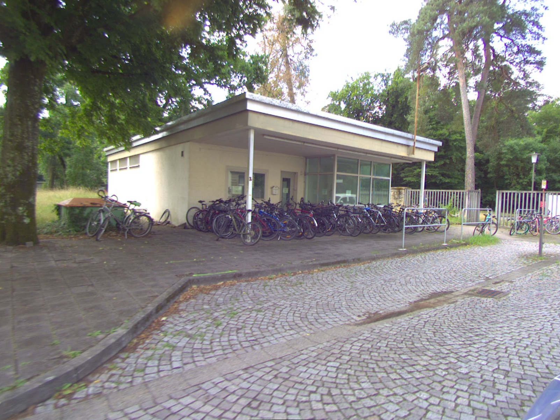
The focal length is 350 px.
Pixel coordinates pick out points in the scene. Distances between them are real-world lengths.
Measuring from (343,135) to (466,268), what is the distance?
5.41 metres

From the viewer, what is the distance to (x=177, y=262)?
22.0ft

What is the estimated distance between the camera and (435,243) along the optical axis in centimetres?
1102

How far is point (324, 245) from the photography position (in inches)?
376

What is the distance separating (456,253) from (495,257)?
1.02 m

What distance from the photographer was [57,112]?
1259cm

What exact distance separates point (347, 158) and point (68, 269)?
38.9 ft

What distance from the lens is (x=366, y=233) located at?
12.7 meters

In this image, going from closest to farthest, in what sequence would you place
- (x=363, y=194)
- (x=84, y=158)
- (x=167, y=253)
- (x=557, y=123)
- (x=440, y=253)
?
(x=167, y=253) < (x=440, y=253) < (x=363, y=194) < (x=84, y=158) < (x=557, y=123)

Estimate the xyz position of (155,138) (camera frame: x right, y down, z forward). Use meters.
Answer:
(-5.36, -2.96, 15.06)

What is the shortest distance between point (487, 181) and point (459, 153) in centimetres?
1451

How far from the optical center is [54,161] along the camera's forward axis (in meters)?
51.7

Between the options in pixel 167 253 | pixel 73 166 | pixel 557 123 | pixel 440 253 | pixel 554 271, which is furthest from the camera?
pixel 557 123

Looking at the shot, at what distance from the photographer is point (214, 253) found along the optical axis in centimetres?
767

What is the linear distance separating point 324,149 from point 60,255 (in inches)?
368

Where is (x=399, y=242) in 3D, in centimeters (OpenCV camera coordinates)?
(380, 98, 1093)

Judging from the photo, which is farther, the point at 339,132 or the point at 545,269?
the point at 339,132

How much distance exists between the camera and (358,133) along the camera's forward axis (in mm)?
11756

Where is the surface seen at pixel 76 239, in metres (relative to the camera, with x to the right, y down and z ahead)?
(-4.92, 0.69, 8.51)

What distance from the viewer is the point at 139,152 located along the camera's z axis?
1704cm

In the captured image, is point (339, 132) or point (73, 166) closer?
point (339, 132)

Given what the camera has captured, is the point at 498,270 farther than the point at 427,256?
No

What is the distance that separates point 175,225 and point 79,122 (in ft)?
19.4
